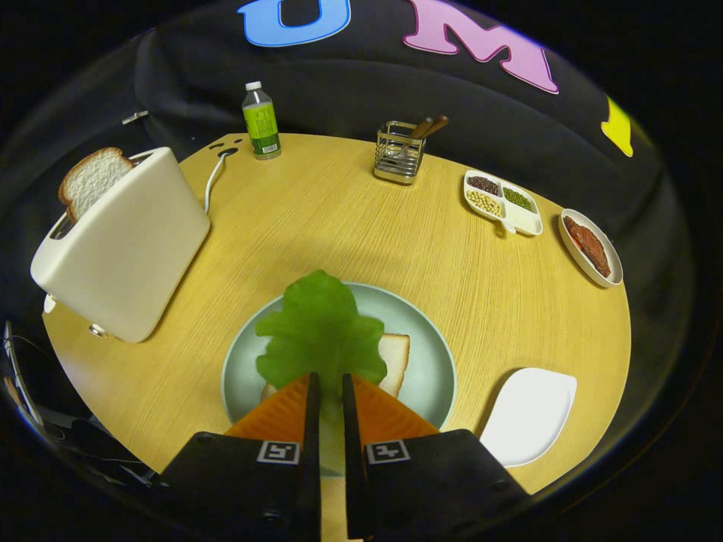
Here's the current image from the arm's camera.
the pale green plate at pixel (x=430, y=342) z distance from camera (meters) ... 0.210
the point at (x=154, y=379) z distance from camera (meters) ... 0.172
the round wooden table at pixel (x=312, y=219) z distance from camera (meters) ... 0.338
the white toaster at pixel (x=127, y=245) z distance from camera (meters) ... 0.151
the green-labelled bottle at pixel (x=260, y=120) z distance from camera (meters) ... 0.366
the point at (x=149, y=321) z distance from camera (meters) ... 0.191
